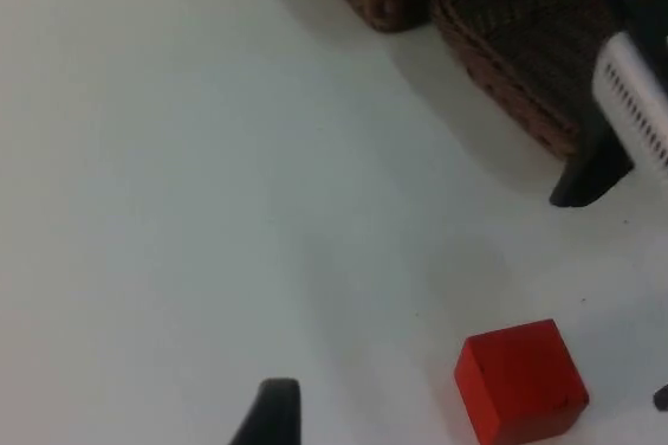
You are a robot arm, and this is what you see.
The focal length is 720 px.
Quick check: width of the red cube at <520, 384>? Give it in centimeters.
6.5
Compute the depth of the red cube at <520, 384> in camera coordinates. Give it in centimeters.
37.5
